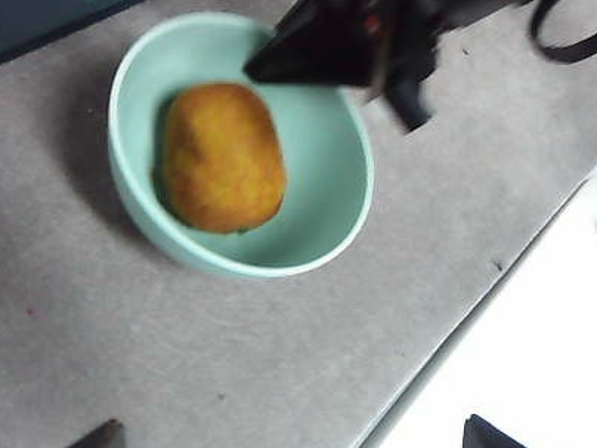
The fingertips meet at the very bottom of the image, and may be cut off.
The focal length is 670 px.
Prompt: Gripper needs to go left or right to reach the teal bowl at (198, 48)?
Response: Should be left.

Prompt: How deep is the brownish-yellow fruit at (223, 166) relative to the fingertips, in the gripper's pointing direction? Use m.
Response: 0.192 m.

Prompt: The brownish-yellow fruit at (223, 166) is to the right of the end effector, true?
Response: Nope.

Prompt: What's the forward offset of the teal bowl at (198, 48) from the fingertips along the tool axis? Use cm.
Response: 22.0 cm ahead.

